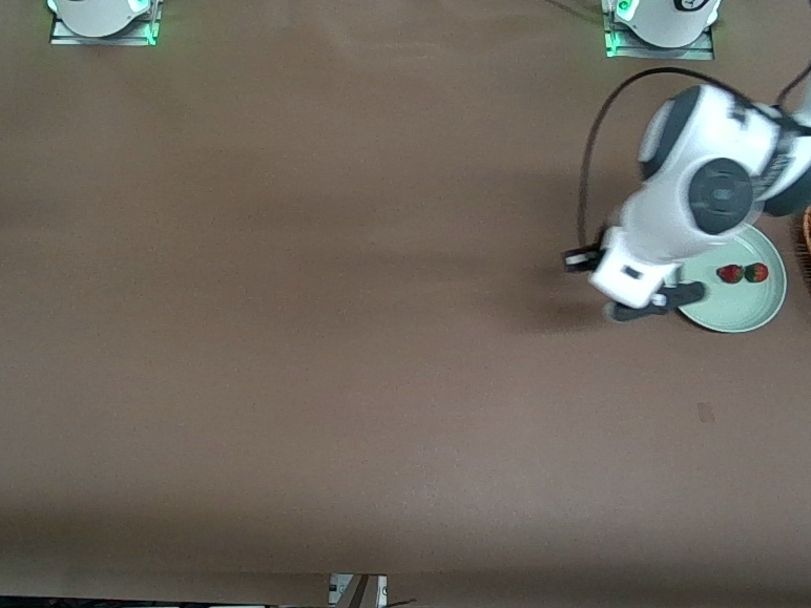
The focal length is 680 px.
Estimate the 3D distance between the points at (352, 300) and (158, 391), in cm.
33.0
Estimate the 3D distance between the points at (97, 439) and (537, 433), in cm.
66.1
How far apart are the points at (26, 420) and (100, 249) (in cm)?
28.8
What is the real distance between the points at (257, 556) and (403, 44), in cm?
89.1
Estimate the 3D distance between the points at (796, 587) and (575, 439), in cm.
35.7
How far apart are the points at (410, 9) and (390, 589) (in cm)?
97.8
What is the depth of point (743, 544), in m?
0.981
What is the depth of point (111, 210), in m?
1.148
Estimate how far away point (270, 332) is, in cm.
107.9
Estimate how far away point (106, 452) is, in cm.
102.1
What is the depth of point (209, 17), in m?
1.272
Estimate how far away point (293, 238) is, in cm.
113.5
